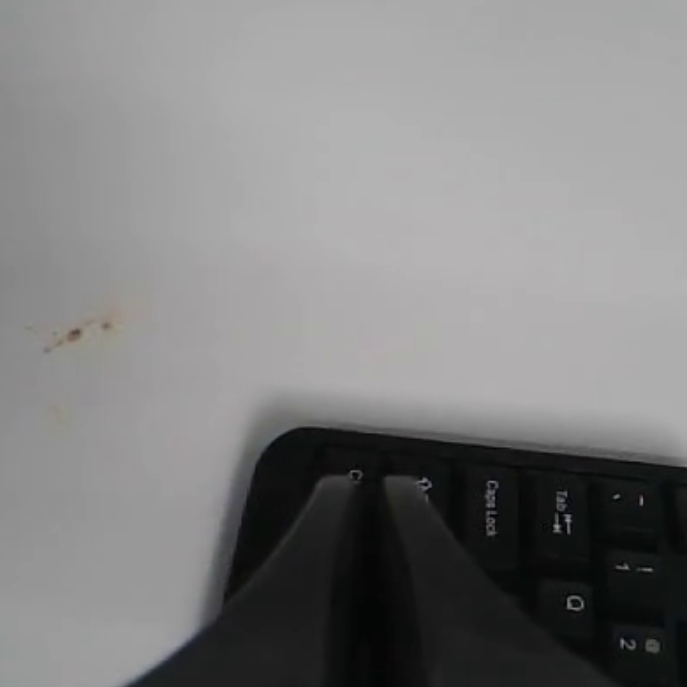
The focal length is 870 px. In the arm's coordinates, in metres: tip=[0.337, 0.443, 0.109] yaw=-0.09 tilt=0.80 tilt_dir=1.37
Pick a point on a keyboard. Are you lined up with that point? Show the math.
Keyboard: at (633, 559)
Where the gripper would land, going straight down: (298, 666)
Gap right in the picture ≈ 0.085 m
Gap up in the picture ≈ 0.027 m
Picture right, in the arm's axes = (cos(yaw), sin(yaw)) = (cos(-0.09), sin(-0.09)) = (0.996, -0.090)
Picture up, in the arm's axes = (-sin(yaw), cos(yaw)) = (0.090, 0.996)
Move = gap right × picture right + gap up × picture up = 0.085 × (0.996, -0.090) + 0.027 × (0.090, 0.996) = (0.087, 0.019) m
Target = tip + move = (0.337, 0.443) + (0.087, 0.019) = (0.424, 0.462) m
Distance to move = √(0.087² + 0.019²) = 0.089 m
Lined up (within 0.02 m)? 0.089 ≥ 0.02, so no
